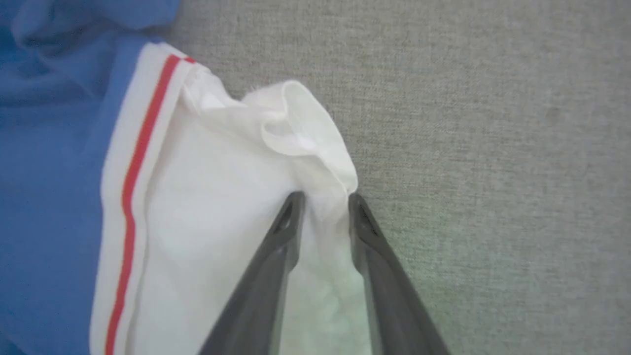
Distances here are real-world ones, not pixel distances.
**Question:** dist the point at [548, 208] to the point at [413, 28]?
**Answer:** Around 9.1 centimetres.

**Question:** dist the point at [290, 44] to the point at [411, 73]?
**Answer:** Around 5.0 centimetres.

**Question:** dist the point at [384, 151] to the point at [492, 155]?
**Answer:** Around 4.2 centimetres.

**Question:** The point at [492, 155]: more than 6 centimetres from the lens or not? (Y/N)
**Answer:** Y.

